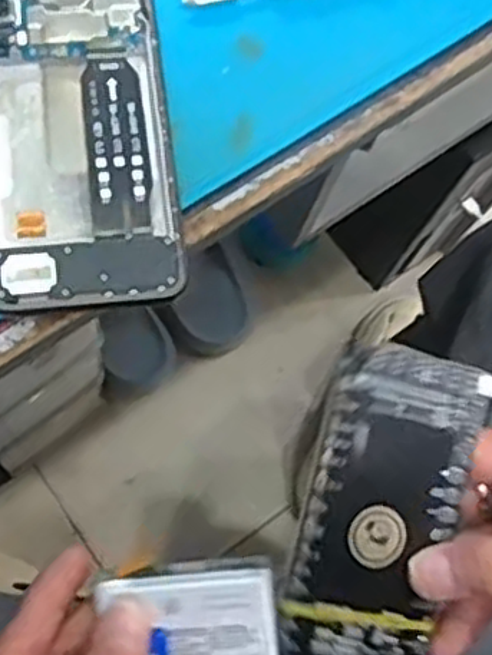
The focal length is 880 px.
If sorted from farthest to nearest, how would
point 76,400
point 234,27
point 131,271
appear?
1. point 76,400
2. point 234,27
3. point 131,271

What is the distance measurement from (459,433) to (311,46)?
0.562ft

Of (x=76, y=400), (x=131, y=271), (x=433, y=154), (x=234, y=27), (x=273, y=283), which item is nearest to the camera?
(x=131, y=271)

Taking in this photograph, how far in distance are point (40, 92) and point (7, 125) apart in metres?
0.019

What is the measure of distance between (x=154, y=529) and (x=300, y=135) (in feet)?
2.350

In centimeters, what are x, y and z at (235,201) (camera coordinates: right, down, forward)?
(-0.4, -5.1, 35.6)

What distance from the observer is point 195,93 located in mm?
357

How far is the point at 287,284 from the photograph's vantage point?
111.0 cm

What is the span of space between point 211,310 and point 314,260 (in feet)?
0.495

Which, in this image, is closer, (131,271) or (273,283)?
(131,271)

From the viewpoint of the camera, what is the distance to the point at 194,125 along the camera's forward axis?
35.2 cm

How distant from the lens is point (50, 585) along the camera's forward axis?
12.80 inches

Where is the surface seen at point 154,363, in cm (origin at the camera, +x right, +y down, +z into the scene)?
(-10.9, 4.2, 103.1)

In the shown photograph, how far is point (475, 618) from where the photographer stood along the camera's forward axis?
36.9 centimetres

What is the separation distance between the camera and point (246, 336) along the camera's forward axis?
1.079 meters

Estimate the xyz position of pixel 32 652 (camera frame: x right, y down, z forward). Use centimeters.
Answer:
(-7.7, 11.8, 31.4)

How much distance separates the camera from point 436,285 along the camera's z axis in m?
0.683

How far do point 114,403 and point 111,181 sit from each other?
0.707 metres

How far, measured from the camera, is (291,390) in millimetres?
1038

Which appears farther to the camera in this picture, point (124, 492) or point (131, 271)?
point (124, 492)

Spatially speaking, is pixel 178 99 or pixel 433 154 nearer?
pixel 178 99

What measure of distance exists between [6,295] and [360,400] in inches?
5.48

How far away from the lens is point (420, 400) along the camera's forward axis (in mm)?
348
